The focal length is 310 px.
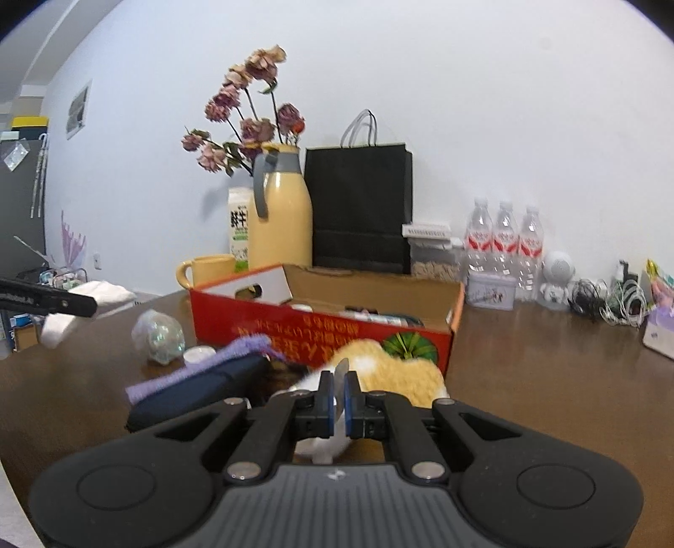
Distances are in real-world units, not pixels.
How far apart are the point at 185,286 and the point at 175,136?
73.0 cm

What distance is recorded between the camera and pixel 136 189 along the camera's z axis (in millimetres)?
1100

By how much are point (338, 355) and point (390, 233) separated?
45.2 cm

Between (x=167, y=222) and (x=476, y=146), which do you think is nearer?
(x=476, y=146)

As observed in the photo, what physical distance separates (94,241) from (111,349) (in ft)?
4.866

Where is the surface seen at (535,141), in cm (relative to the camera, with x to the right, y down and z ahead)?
(47.6, -39.2, 56.6)

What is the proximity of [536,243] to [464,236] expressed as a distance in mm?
177

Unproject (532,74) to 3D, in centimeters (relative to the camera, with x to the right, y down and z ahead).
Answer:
(48.8, -57.4, 50.7)

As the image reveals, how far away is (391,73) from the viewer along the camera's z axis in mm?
646

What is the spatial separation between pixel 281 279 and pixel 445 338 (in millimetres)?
373

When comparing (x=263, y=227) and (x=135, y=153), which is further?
(x=135, y=153)

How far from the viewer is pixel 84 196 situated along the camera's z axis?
4.311ft

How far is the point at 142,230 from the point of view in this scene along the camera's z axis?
1.138 meters

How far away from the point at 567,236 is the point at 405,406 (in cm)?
76.4

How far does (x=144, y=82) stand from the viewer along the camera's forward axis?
0.957 meters

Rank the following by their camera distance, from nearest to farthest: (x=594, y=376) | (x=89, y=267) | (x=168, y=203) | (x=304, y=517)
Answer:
(x=304, y=517), (x=594, y=376), (x=168, y=203), (x=89, y=267)

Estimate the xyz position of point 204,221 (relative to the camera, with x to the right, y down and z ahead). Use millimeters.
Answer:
(-457, -286, 988)

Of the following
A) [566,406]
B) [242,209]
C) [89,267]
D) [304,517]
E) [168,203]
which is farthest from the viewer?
[89,267]

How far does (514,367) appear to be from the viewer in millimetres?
340

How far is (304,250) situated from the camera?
0.642 metres

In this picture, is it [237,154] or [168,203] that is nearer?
[237,154]

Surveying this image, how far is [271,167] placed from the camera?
0.584 meters

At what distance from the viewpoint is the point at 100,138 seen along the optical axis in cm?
115.7
